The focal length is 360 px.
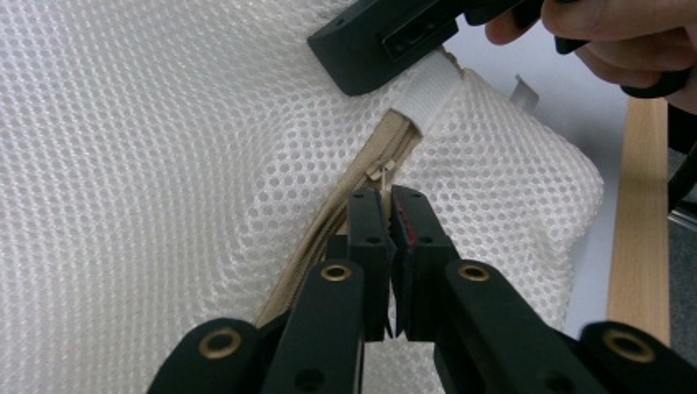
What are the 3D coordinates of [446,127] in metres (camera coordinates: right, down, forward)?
(0.041, -0.030, 0.151)

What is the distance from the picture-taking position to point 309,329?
0.193ft

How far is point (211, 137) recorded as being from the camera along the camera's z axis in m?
0.158

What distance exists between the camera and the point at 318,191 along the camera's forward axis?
140 mm

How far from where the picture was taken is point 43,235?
13.2cm

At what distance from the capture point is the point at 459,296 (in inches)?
2.51

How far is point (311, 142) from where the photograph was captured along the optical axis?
146 millimetres

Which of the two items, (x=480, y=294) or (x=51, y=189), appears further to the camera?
(x=51, y=189)

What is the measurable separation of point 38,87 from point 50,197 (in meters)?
0.052

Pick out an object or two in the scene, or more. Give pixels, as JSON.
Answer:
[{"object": "tan zipper", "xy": [346, 204]}]

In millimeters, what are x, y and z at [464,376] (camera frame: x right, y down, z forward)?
(21, 33, 65)

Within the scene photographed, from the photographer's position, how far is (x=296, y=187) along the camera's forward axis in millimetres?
138

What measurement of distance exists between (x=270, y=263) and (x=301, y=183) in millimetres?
33

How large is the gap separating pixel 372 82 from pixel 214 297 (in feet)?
0.315

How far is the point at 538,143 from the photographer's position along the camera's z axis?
0.156m

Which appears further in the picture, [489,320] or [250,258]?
[250,258]

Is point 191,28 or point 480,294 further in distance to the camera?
point 191,28
